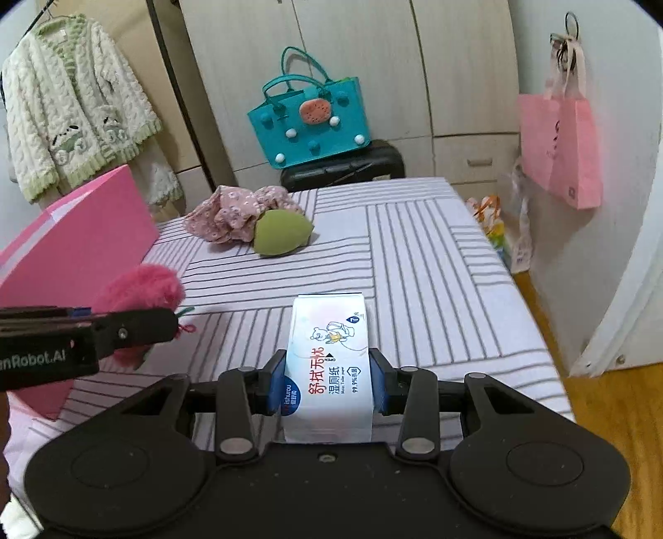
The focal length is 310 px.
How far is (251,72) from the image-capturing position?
2.568ft

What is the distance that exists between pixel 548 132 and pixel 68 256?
0.975 metres

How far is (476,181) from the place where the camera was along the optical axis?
100.1cm

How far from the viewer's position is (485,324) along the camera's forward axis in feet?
0.546

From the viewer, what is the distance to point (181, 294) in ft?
0.545

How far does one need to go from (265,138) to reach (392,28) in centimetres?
53.5

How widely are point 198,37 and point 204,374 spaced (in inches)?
41.44

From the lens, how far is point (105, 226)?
269mm

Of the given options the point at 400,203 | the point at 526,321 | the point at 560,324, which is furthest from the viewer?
the point at 560,324

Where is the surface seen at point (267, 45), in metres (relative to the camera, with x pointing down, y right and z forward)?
(-0.748, -0.179, 0.724)

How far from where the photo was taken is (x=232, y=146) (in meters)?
0.952

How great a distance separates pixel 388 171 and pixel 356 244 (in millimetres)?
621

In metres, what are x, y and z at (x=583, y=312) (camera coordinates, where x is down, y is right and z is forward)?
(0.069, 0.730, 0.644)

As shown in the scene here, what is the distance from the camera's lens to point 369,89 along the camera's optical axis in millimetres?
819

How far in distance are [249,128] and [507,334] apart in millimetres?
1008

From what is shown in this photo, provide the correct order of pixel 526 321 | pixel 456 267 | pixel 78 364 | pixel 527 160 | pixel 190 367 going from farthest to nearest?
pixel 527 160 → pixel 456 267 → pixel 190 367 → pixel 526 321 → pixel 78 364

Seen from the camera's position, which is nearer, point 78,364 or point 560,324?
point 78,364

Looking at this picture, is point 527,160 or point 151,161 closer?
point 527,160

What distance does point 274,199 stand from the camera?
25.5cm

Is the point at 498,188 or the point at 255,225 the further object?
the point at 498,188

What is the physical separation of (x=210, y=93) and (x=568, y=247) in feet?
4.019

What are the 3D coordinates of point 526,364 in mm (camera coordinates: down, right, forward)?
(42, 111, 140)

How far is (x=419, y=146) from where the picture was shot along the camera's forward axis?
0.934 metres
